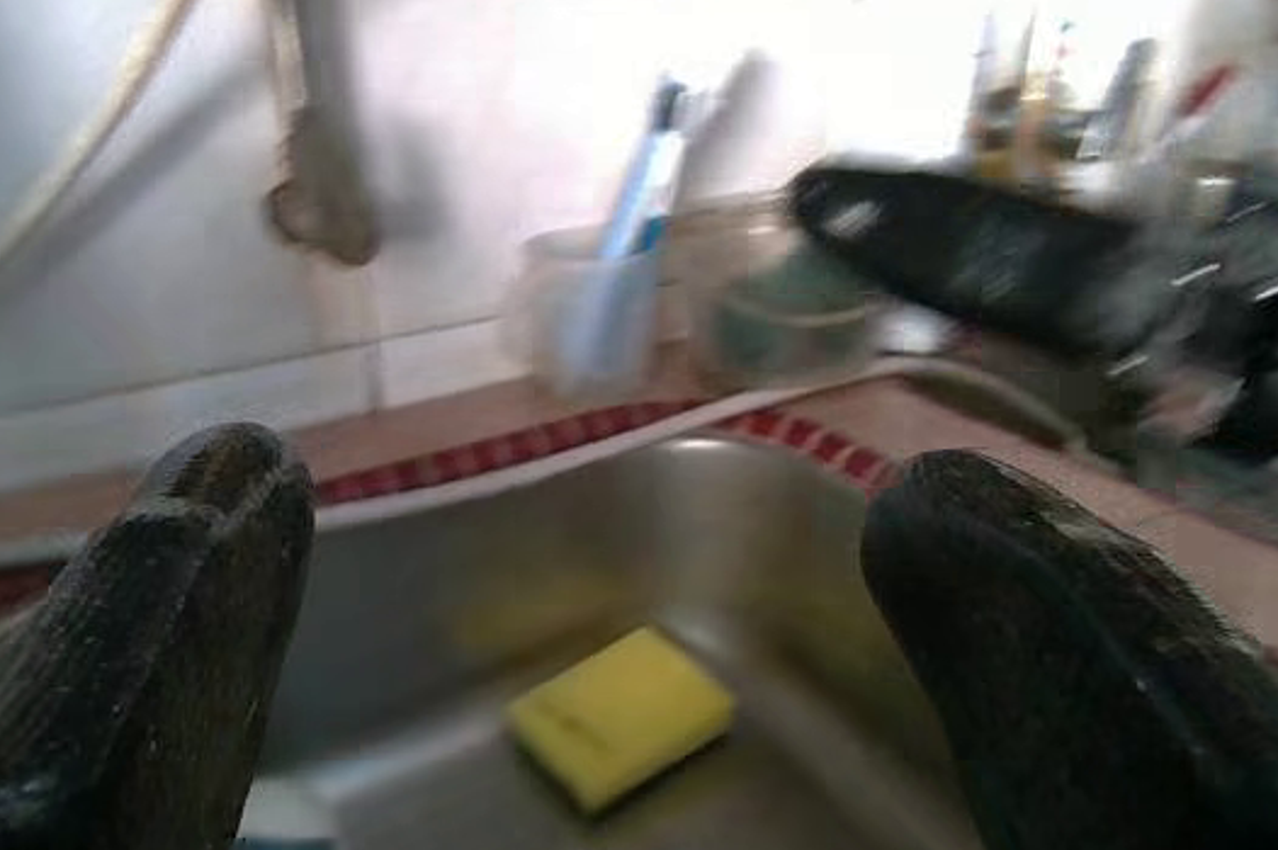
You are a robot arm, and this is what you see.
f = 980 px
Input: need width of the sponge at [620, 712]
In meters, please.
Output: It measures about 0.07 m.
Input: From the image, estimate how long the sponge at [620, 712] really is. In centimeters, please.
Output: Maybe 10 cm.
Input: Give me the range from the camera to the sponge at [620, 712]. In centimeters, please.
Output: Estimated at 48 cm.
